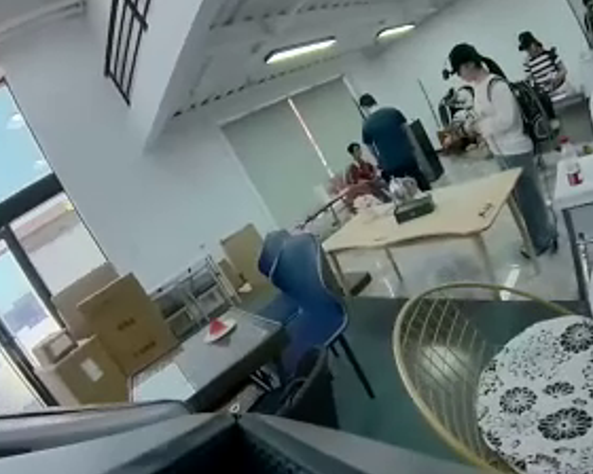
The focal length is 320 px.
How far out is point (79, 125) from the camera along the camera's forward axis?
318.4 centimetres

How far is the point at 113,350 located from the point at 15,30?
3637mm

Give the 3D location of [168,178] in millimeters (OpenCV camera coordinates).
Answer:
(-1582, -751, 3784)

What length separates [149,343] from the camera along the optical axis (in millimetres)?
2398

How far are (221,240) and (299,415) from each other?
3.548 m

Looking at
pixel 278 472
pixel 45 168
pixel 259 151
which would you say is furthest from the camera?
pixel 259 151

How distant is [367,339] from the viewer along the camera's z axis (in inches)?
72.45

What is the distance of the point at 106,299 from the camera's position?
2.272 metres

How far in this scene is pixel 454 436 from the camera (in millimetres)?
390

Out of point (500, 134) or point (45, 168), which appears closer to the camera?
point (500, 134)

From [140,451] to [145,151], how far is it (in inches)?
163.67

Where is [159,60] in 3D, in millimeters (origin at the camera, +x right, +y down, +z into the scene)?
(-1140, -1577, 2474)

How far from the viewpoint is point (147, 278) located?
345.5 cm

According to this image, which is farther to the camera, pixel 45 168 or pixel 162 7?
pixel 45 168

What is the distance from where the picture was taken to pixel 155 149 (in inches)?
147.02

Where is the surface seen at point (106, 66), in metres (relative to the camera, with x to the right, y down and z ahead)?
(-2.203, -2.121, 3.238)

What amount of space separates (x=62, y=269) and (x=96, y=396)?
1830mm

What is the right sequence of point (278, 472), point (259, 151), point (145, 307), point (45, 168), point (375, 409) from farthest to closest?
point (259, 151)
point (45, 168)
point (145, 307)
point (375, 409)
point (278, 472)

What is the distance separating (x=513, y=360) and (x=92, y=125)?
4.228 m

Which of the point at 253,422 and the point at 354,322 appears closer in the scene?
the point at 253,422

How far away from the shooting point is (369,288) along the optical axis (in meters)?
2.953

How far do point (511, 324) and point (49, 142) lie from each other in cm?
440.6

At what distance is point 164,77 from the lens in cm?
258.5
